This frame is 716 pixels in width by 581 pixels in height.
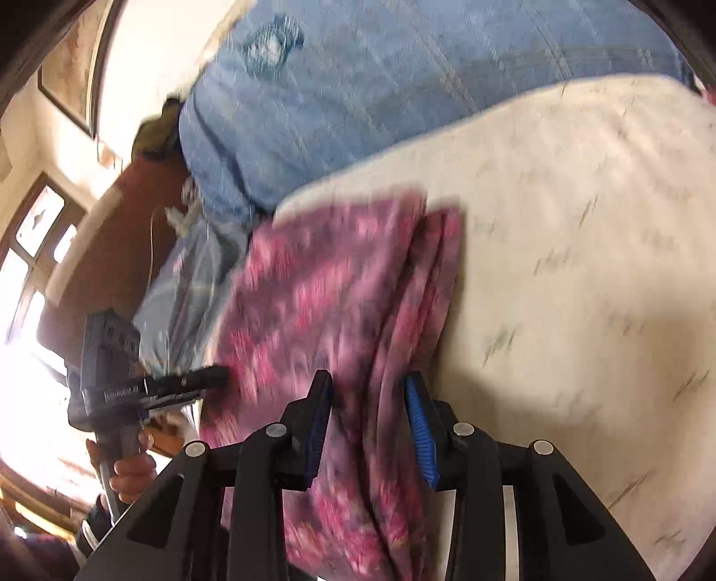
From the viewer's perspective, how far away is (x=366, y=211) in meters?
0.199

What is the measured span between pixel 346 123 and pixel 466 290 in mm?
386

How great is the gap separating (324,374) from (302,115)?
1.567 ft

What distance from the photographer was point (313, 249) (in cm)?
22.0

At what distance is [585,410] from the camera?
88mm

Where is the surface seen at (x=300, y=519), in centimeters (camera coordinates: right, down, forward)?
(-3.3, 11.4, 11.2)

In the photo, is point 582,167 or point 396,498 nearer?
point 396,498

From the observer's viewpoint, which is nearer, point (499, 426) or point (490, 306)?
point (499, 426)

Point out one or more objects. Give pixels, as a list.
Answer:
- window (36, 233)

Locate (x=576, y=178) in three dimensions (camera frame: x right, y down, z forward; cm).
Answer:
(14.9, -8.9, 13.6)

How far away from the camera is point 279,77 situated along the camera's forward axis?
0.363 metres

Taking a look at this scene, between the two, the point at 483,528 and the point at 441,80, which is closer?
the point at 483,528

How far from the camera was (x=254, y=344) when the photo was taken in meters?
0.209

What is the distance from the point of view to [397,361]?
125 millimetres

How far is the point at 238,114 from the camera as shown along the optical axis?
441 millimetres

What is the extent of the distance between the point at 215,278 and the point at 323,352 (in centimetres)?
52.5

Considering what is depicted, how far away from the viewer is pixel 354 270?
17.5 cm

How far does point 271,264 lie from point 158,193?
2.669 feet
